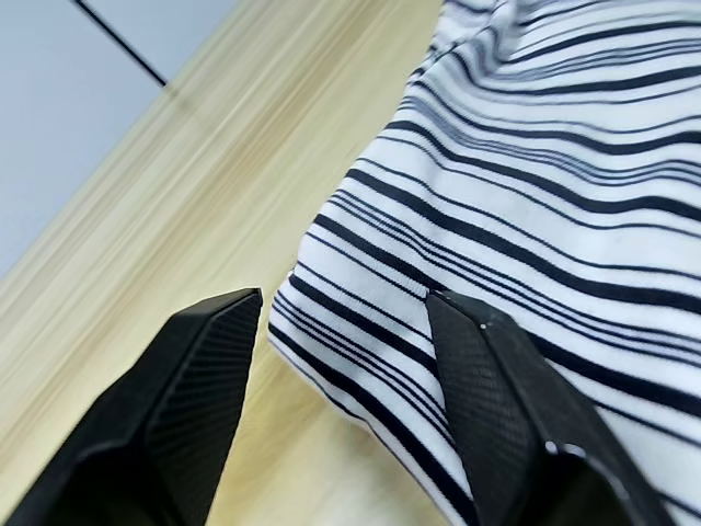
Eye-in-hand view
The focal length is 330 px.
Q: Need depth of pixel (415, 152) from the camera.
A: Approx. 130 millimeters.
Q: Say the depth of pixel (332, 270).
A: Approx. 118 millimeters.
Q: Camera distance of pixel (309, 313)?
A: Approx. 116 millimeters.
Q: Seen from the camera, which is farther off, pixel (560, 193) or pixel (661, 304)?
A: Pixel (560, 193).
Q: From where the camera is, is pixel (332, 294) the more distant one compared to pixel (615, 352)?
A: Yep.
